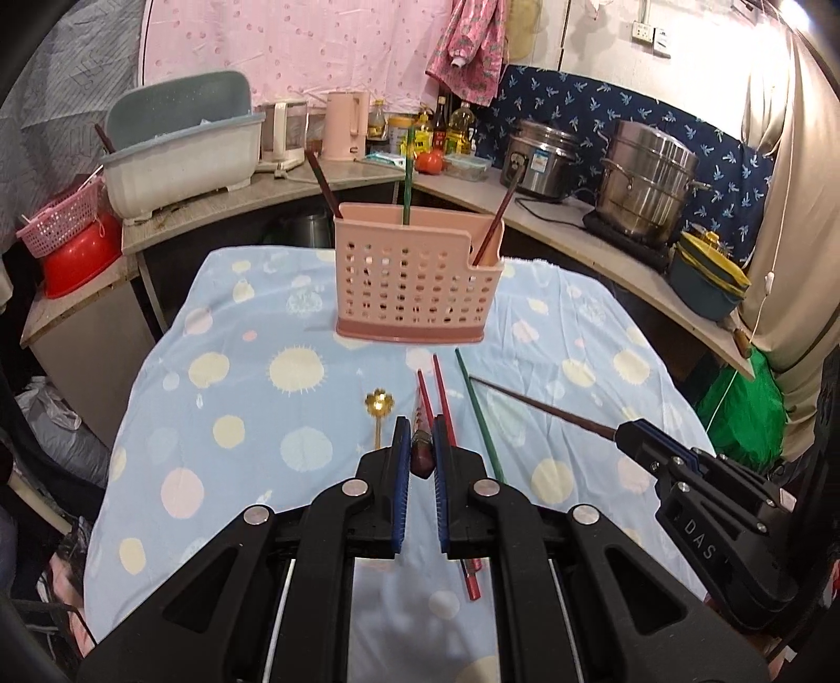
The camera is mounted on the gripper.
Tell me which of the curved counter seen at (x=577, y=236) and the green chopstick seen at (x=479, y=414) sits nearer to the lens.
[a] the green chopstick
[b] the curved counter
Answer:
[a]
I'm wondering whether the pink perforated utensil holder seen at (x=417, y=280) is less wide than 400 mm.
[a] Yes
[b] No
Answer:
[a]
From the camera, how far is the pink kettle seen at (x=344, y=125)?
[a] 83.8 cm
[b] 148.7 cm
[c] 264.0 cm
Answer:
[a]
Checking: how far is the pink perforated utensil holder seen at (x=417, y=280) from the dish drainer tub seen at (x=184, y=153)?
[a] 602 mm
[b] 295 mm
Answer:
[a]
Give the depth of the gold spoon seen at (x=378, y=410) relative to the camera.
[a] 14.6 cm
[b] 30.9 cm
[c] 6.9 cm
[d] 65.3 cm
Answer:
[b]
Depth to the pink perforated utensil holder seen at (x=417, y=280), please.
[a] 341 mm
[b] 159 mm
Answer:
[a]
